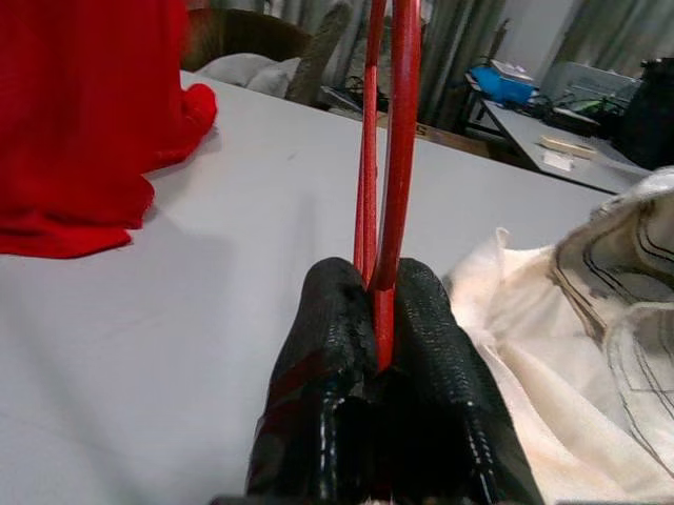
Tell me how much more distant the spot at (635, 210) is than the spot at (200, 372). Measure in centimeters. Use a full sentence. Relative to the spot at (200, 372), the spot at (635, 210) is further back by 5.8 cm.
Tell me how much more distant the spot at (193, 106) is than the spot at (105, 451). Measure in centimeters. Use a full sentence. Relative to the spot at (105, 451), the spot at (193, 106) is further back by 27.8 cm.
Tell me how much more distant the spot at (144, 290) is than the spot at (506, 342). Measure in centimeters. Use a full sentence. Relative to the spot at (506, 342), the spot at (144, 290) is further back by 3.4 cm.
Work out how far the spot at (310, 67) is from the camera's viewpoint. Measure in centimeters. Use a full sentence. Looking through the camera, the spot at (310, 67) is about 135.0 cm away.
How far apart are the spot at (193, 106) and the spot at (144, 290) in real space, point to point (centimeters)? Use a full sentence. The actual distance between the spot at (193, 106) and the spot at (144, 290) is close to 26.7 cm.
